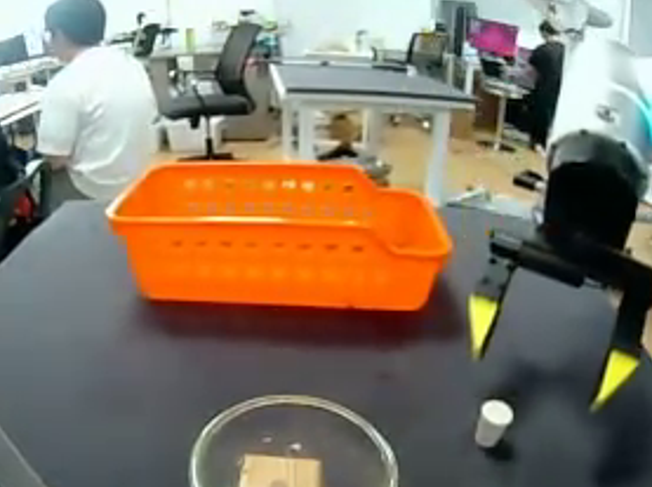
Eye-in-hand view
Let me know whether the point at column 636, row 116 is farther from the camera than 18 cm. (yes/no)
Yes.
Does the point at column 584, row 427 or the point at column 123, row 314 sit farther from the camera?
I think the point at column 123, row 314.
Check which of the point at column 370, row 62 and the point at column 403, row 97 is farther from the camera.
The point at column 370, row 62 lies farther out.
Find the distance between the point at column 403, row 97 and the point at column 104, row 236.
It comes to 135.2 cm.
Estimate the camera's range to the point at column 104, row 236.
55.8 cm or so.
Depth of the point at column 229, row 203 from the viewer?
I'd say 53.4 cm.
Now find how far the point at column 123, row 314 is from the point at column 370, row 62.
319.9 cm
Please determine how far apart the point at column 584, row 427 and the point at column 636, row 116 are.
Around 26.4 cm, point to point.
